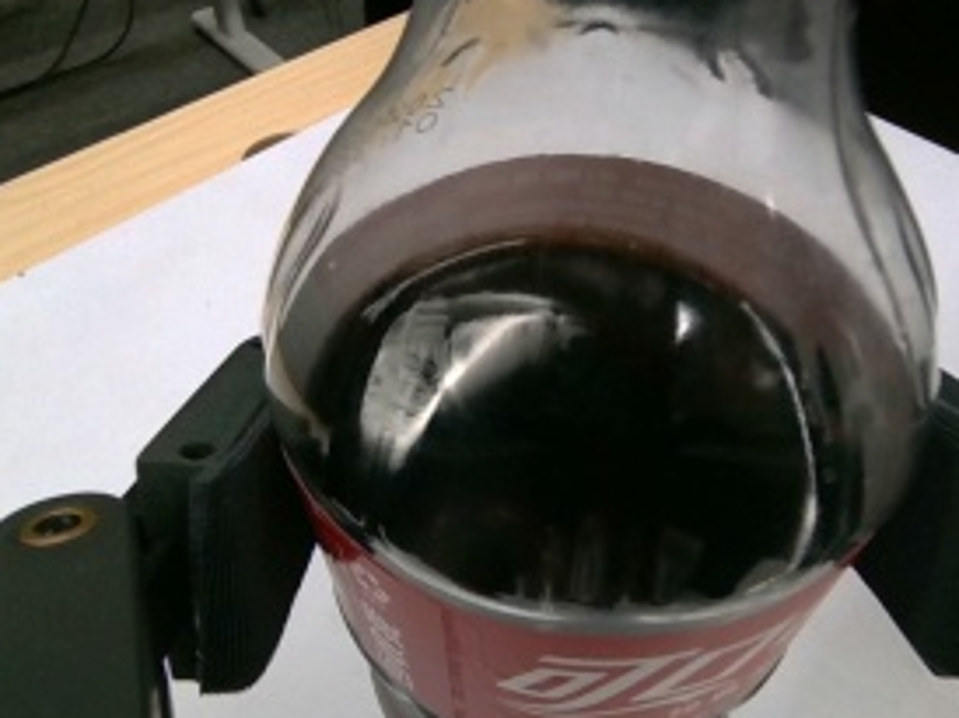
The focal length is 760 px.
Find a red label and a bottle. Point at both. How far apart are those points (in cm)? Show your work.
Red label: at (551, 691), depth ≈ 7.6 cm
Bottle: at (600, 369), depth ≈ 6.7 cm
Gap across the image ≈ 3.3 cm
Depth gap = 7.6 - 6.7 = 0.9 cm
Straight-line distance = √(gap across the image² + depth gap²) = √(3.3² + 0.9²) = 3.4 cm
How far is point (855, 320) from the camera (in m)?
0.069
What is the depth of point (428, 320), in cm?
7.0
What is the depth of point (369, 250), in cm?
7.1
